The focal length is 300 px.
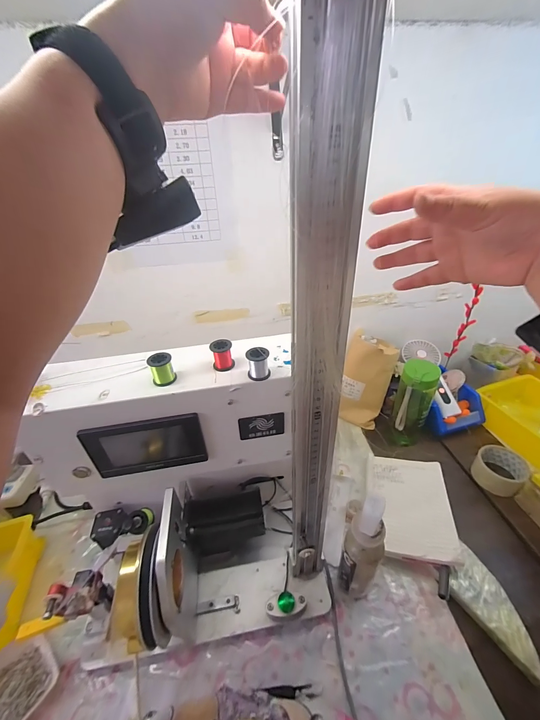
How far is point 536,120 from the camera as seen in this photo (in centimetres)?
54.4

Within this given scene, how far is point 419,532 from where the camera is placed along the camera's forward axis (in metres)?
0.501

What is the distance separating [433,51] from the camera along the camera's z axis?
0.458 m

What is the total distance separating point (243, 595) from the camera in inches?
17.74

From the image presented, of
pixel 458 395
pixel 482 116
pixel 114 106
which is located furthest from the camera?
pixel 458 395

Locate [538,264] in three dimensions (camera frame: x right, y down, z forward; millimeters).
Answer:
(190, -67, 212)

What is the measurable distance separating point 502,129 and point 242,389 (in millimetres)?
674

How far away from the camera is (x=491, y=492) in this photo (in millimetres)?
566

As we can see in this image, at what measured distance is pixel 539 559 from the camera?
0.488 metres

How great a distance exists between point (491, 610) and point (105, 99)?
2.268 feet

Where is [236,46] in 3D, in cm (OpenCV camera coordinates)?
(-2.5, -23.5, 22.5)

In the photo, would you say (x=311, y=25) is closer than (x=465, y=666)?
Yes

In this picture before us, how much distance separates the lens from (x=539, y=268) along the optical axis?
21.2 cm

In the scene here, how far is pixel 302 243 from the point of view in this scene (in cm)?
17.9

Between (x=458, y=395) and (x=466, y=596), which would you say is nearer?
(x=466, y=596)

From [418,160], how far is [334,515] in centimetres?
67.1

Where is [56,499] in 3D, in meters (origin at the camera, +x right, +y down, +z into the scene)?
(-0.430, 0.281, 0.606)

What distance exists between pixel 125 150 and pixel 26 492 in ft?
2.298

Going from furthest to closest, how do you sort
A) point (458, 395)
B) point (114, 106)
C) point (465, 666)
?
point (458, 395), point (465, 666), point (114, 106)

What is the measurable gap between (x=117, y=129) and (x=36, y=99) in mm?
37

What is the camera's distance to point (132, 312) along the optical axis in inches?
23.98

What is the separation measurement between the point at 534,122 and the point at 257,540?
35.51 inches

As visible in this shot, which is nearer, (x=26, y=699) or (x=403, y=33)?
(x=26, y=699)
